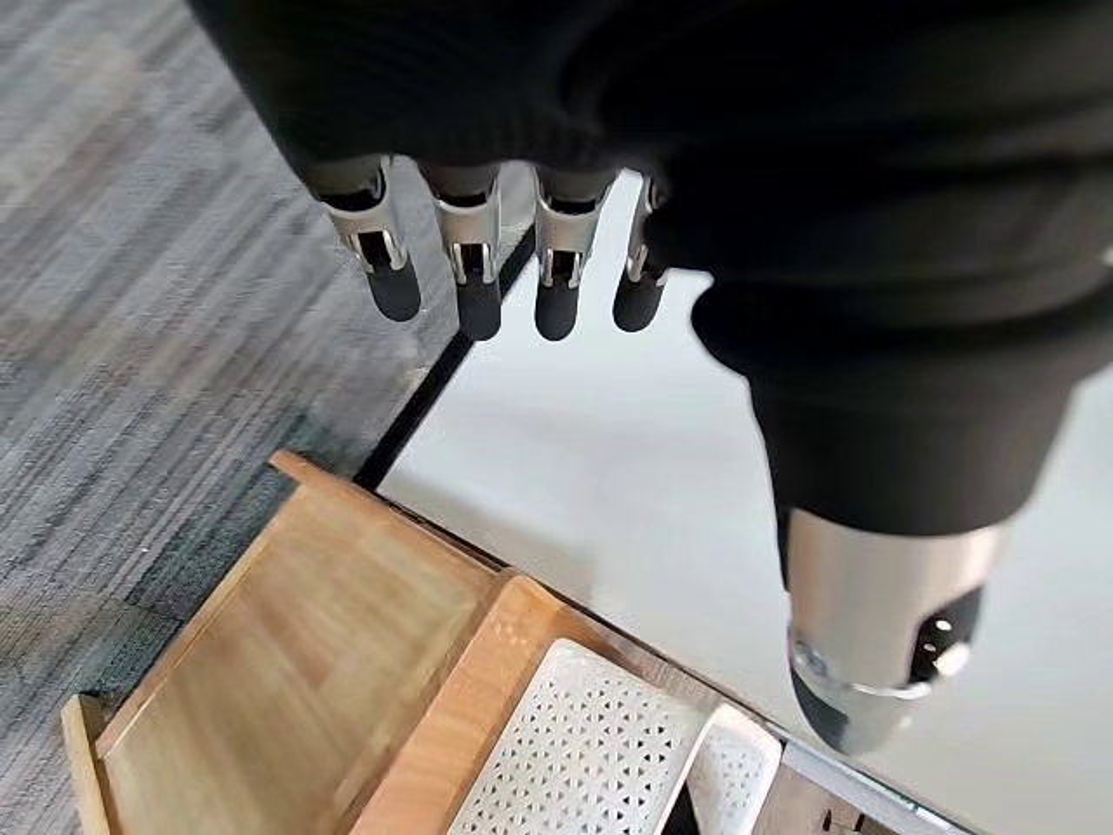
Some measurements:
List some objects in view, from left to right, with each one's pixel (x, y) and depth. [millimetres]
- wooden tray: [293, 691], 447 mm
- white perforated basket: [588, 747], 387 mm

